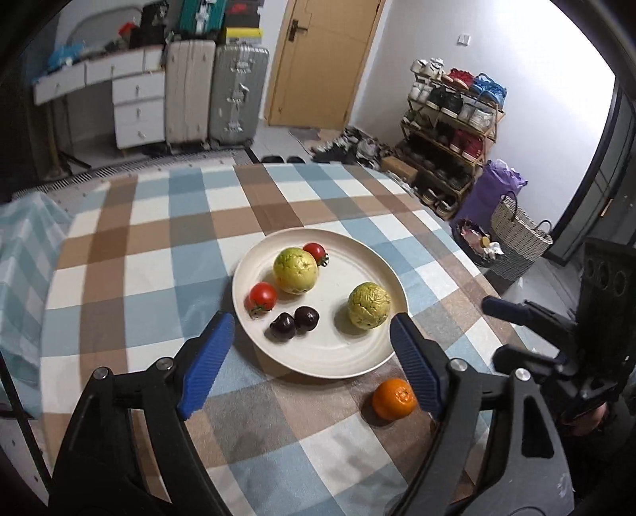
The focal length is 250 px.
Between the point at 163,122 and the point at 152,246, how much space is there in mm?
1826

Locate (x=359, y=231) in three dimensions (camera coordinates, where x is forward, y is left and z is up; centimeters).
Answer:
(53.0, -10.5, 4.0)

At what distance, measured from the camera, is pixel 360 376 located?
29.3cm

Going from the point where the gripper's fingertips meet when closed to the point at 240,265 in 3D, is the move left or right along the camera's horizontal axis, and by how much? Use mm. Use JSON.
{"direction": "left", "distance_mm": 102}

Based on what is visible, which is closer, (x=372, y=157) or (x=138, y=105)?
(x=138, y=105)

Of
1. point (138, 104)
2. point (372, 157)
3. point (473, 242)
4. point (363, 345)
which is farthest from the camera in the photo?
point (372, 157)

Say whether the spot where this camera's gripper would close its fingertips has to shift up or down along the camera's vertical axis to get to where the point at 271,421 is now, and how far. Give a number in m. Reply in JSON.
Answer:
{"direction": "down", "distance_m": 0.164}

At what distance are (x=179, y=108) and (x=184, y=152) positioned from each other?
41.3 centimetres

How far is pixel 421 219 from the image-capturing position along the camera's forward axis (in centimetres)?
64.8

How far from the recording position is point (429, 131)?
1944 mm

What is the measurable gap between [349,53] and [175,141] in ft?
8.459

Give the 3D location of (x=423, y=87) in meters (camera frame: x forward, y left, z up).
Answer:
(1.781, -1.066, 1.547)

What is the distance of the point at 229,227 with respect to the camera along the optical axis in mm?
445

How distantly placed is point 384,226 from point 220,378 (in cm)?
47.4

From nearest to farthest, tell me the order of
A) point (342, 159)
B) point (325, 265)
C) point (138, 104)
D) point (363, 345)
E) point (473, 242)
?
point (363, 345) → point (325, 265) → point (473, 242) → point (138, 104) → point (342, 159)

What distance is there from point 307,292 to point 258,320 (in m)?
0.092

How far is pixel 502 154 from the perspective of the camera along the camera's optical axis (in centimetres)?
159.5

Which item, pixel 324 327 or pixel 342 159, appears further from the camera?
pixel 342 159

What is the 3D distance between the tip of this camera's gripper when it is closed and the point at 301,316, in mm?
188

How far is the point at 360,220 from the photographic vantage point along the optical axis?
0.560m

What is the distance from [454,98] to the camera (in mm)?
1555

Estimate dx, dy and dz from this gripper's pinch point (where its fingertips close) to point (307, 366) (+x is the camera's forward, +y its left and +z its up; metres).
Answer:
(0.144, 0.005, -0.109)

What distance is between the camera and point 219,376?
0.253 metres

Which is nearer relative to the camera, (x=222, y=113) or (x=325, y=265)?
(x=325, y=265)

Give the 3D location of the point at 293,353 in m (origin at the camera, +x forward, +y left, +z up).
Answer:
(0.289, 0.023, -0.132)

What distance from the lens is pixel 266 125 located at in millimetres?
2893

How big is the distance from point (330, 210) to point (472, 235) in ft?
3.131
